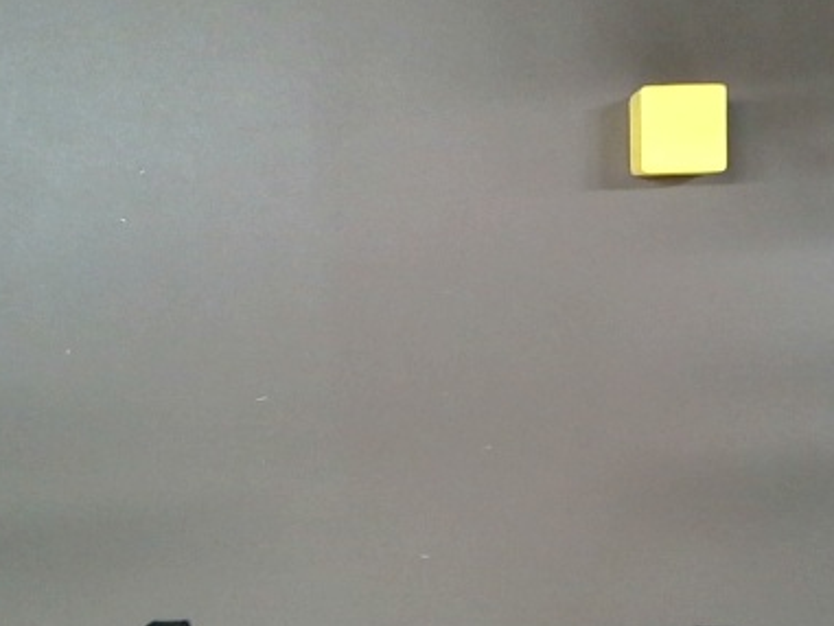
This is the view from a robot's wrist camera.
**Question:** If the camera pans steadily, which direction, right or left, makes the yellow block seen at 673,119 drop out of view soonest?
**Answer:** left

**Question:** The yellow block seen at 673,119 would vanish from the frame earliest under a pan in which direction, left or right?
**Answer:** left

